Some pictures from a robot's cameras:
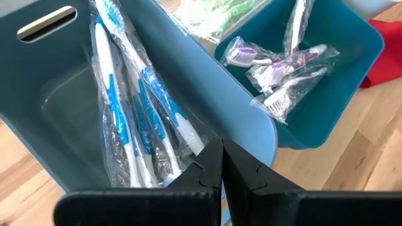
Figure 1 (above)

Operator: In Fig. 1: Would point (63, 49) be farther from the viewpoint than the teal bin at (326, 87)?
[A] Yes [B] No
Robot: B
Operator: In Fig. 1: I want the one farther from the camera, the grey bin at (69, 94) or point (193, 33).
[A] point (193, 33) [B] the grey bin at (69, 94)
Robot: B
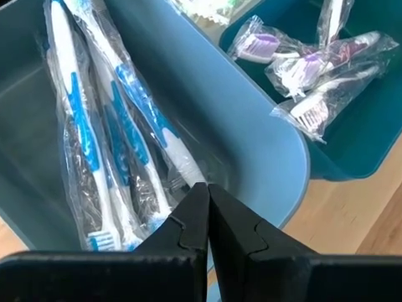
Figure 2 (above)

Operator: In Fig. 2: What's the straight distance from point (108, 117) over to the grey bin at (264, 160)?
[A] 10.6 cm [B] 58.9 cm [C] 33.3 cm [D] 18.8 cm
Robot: A
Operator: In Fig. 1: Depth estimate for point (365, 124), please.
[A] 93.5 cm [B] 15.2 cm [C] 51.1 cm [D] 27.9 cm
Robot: D
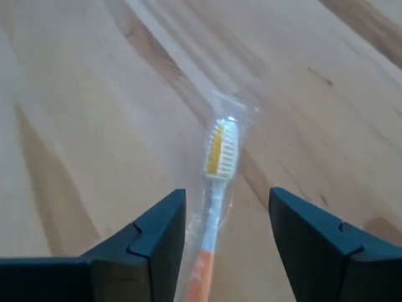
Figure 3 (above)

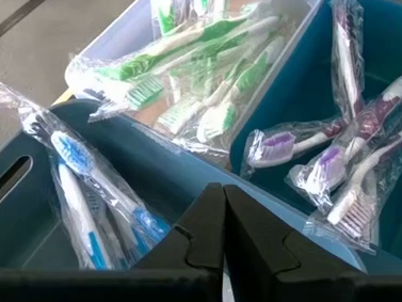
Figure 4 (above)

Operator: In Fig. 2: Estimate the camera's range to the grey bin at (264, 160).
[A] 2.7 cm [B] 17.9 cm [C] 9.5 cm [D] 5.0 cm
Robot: B
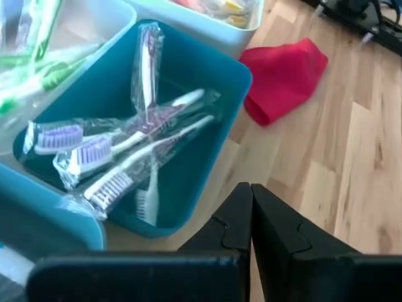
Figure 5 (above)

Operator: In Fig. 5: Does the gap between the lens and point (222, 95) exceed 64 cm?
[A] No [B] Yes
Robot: A
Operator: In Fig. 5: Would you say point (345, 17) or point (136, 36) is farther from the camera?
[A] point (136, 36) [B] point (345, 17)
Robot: B
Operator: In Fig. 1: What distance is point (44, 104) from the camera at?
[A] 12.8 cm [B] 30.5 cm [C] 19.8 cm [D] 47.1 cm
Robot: C
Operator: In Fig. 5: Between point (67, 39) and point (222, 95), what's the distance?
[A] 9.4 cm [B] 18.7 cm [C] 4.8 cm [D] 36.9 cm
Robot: B
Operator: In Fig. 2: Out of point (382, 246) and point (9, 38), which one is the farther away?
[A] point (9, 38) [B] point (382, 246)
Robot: B
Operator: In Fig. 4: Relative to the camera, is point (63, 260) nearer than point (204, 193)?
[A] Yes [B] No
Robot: B
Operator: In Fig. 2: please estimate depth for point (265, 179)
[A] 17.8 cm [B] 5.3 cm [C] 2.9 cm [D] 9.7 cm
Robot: A
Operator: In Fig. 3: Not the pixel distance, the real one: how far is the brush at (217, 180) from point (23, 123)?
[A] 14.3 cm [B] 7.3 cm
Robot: A
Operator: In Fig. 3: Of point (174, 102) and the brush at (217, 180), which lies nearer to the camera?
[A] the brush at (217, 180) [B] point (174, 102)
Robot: A
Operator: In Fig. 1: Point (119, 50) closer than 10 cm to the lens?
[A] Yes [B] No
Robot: B
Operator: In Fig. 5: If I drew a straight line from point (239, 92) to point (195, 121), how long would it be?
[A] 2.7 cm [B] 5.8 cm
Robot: B
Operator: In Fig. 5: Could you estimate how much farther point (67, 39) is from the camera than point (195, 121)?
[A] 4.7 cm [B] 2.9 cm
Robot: A
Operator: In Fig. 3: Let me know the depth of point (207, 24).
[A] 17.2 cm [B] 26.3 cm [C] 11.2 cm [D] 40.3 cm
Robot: A
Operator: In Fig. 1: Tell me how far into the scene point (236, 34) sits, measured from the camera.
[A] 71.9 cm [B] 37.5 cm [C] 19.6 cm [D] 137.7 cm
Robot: C
